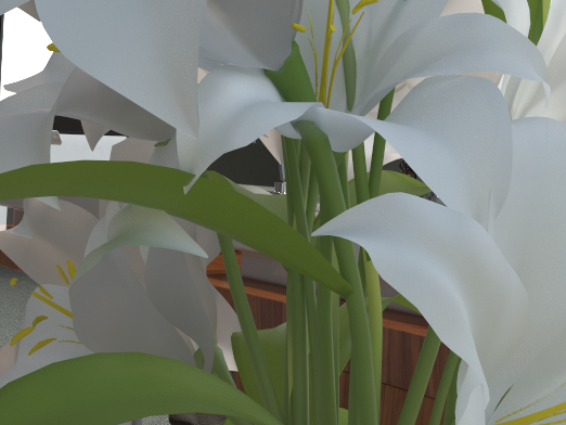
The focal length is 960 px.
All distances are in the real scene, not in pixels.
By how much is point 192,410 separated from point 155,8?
5.5 inches

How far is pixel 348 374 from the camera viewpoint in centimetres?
147

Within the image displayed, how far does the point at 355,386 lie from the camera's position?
0.43 m

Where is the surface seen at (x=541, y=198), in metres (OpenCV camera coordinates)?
(0.10, -0.01, 0.36)

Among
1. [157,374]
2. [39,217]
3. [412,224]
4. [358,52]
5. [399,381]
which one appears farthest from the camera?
[399,381]

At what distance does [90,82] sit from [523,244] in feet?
0.62

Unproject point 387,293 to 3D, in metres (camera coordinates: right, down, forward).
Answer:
(0.17, 0.13, 1.56)

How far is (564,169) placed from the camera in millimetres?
361

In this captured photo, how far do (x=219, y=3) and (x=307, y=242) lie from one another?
0.34ft

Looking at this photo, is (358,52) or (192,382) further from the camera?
(358,52)

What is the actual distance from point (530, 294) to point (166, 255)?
6.3 inches

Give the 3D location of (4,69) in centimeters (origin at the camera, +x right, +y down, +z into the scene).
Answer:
(-179, -92, 627)

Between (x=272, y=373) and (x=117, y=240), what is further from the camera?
(x=272, y=373)

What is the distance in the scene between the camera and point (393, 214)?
0.30 m

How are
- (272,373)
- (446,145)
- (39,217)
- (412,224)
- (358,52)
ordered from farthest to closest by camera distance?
(272,373), (39,217), (358,52), (446,145), (412,224)

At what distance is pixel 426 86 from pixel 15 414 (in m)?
0.19

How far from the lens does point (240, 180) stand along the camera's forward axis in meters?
2.50

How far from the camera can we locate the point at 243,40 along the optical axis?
1.08 ft

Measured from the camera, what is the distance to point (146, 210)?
1.18ft

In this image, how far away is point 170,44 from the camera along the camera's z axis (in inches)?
9.6

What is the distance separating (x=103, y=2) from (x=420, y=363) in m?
0.23

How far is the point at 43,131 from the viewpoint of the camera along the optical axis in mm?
379

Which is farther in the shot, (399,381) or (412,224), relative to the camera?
(399,381)
